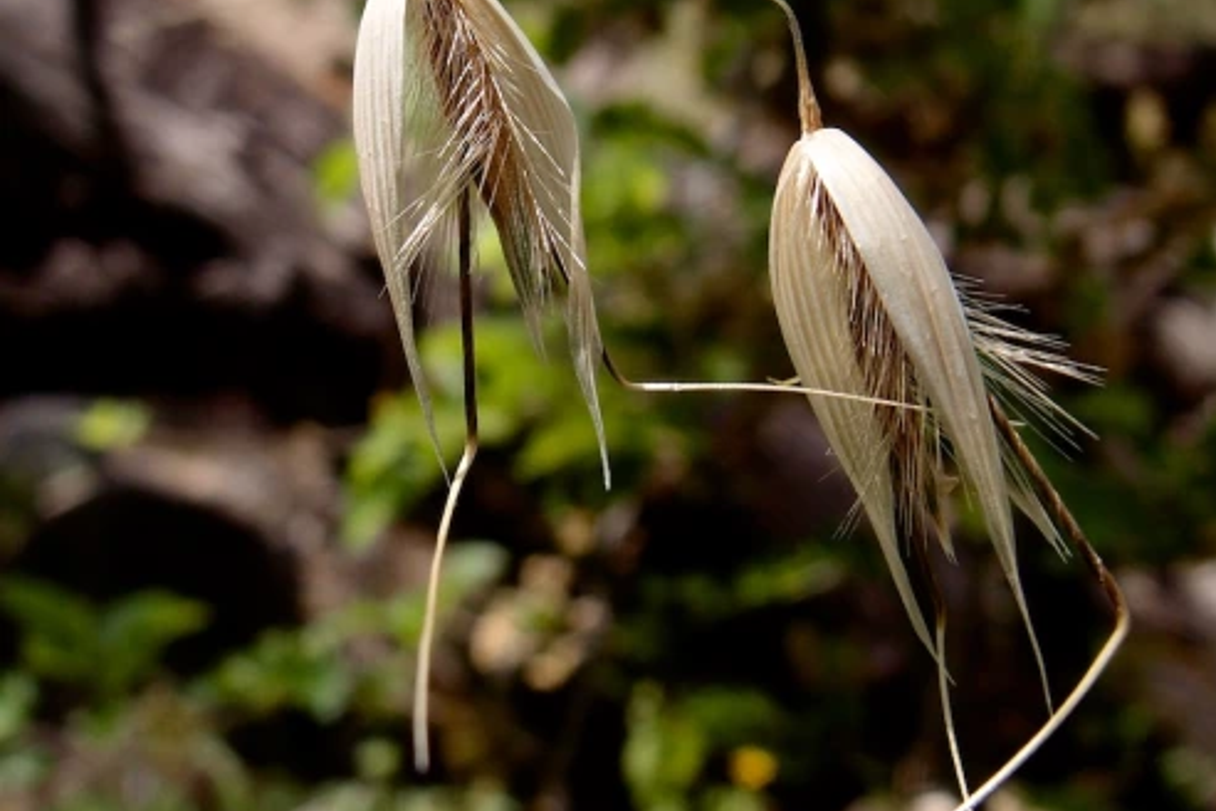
Q1. gripper aperture needed for the pale beige husk located at [925, 362]?
A1. 0.8 centimetres.

Q2. From this vantage point, how far off is the thin stalk located at [456, 480]?
Options: 12.8 centimetres | 23.7 centimetres | 6.9 centimetres
A2. 6.9 centimetres

Q3. Determine the length of the pale beige husk located at [925, 362].
Options: 13.3 centimetres | 2.5 centimetres | 4.3 centimetres | 7.6 centimetres
A3. 2.5 centimetres

